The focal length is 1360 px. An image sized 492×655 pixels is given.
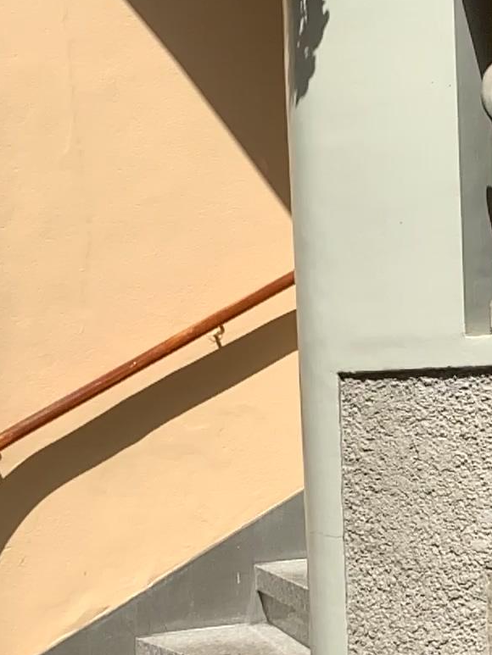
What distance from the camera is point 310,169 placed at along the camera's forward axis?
2.78m

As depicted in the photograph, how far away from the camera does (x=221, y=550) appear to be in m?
4.13

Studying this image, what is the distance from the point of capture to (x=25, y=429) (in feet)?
12.8

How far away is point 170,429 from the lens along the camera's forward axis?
162 inches

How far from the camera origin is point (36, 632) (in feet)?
12.7

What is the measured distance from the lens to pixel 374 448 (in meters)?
2.67

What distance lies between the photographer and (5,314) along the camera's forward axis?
154 inches

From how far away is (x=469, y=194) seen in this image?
261 cm
